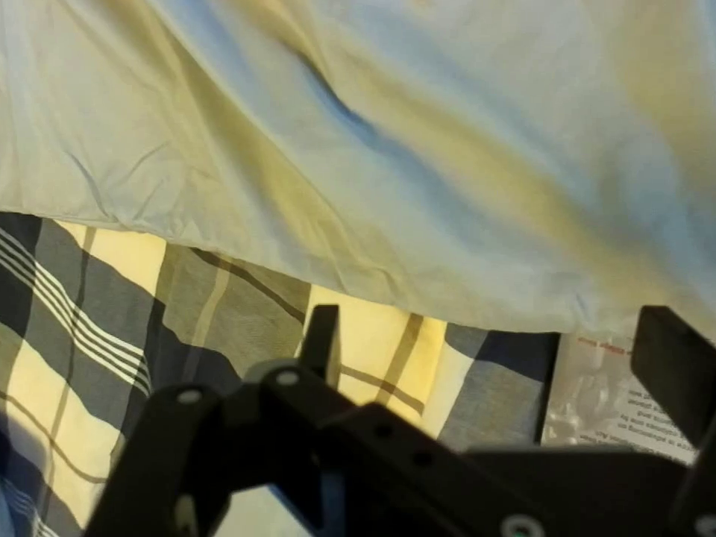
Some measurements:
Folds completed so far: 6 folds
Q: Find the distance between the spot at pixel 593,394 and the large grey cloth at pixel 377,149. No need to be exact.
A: about 16 cm
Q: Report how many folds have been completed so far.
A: 6 folds
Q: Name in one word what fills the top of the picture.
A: Cloth
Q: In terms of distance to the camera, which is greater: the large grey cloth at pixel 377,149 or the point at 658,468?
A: the large grey cloth at pixel 377,149
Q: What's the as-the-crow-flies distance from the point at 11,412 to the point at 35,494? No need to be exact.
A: about 10 cm
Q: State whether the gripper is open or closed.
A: Open
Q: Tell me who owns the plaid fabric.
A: The photo can't show who owns the plaid fabric.
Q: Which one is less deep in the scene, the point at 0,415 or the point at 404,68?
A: the point at 404,68
